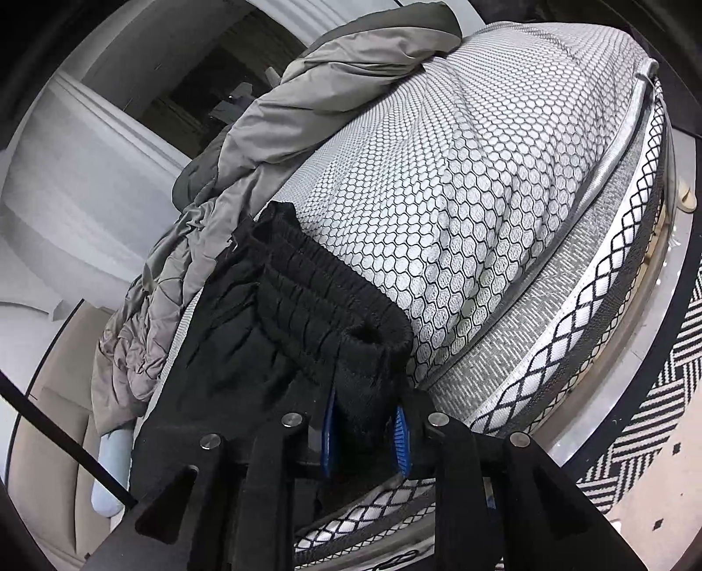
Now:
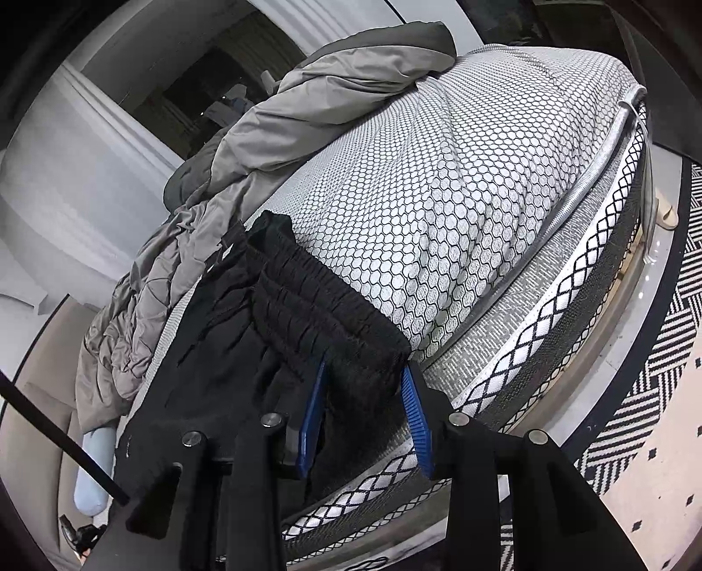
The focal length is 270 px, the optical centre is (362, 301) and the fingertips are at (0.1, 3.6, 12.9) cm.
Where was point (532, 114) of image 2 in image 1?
[550, 83]
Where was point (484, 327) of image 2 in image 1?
[515, 317]
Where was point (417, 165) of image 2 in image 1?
[430, 140]
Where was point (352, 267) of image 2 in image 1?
[363, 254]
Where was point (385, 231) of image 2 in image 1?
[399, 211]
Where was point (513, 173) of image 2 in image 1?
[538, 141]
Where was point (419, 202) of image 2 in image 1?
[435, 177]
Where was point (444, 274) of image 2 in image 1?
[469, 256]
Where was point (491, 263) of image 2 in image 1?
[522, 242]
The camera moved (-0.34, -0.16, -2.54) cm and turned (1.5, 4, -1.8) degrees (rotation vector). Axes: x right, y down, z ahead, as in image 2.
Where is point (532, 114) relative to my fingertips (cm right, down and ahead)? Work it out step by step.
Match in image 1: (550, 83)
Lens distortion: too large to triangulate
Depth ~ 16.7 cm
Right of the camera ~ 15.8 cm
Down from the camera ~ -17.3 cm
Offset = (right, down, depth) - fingertips = (15.8, -17.3, 16.7) - (0.1, 3.6, 12.9) = (15.7, -20.9, 3.8) cm
Between the fingers? no
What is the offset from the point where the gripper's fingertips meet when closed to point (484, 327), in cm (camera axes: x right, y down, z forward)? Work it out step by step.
Match in image 1: (515, 317)
Lens distortion: too large to triangulate
Depth ~ 17.3 cm
Right of the camera ~ 8.4 cm
Down from the camera ~ 1.8 cm
Offset = (right, down, depth) - fingertips = (8.4, 1.8, 17.3) - (0.1, 3.6, 12.9) = (8.3, -1.8, 4.4) cm
Between the fingers? no
